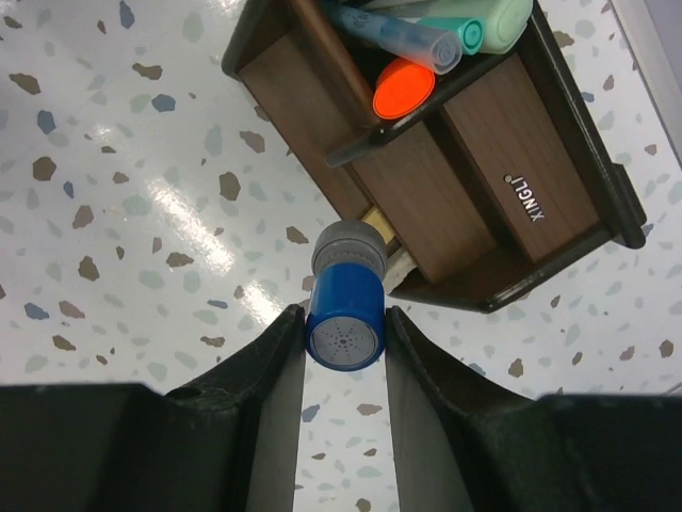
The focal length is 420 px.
the orange cap, width
Answer: 2.0 centimetres
Let me know the depth of the orange cap.
[A] 16.0 centimetres [B] 46.9 centimetres [C] 27.3 centimetres
Answer: [A]
Measure the width of the small blue-and-grey cylindrical sharpener from the image.
[A] 1.2 centimetres [B] 2.5 centimetres [C] 0.6 centimetres [D] 5.2 centimetres
Answer: [B]
Depth-wise, which is further back, the small blue-and-grey cylindrical sharpener or the dark brown wooden desk organiser?
[A] the dark brown wooden desk organiser [B] the small blue-and-grey cylindrical sharpener
Answer: [A]
How much distance lies between the dark brown wooden desk organiser at 507,117 and the small blue-and-grey cylindrical sharpener at 344,325, point to point?
[A] 12.6 centimetres [B] 20.0 centimetres [C] 31.8 centimetres [D] 50.5 centimetres
Answer: [A]
